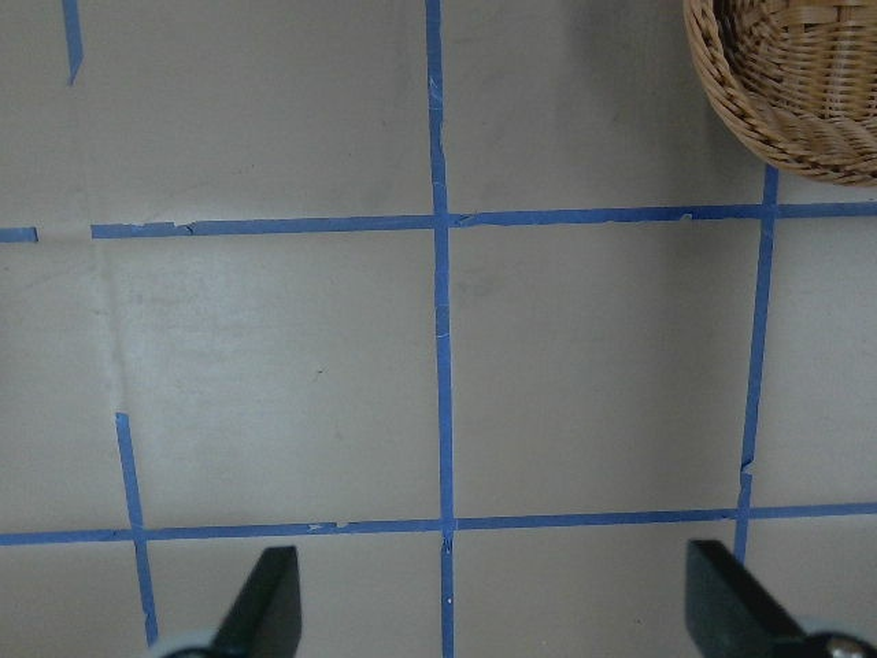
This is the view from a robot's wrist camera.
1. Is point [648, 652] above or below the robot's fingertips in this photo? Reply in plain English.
In the photo, point [648, 652] is below the robot's fingertips.
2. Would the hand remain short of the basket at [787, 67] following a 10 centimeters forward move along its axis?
yep
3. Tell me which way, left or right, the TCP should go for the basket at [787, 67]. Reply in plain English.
Pretty sure it's right.
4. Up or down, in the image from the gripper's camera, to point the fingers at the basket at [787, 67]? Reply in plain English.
Move the hand up.
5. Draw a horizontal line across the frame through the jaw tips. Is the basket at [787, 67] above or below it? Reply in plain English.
In the frame, the basket at [787, 67] is above the jaw tips.
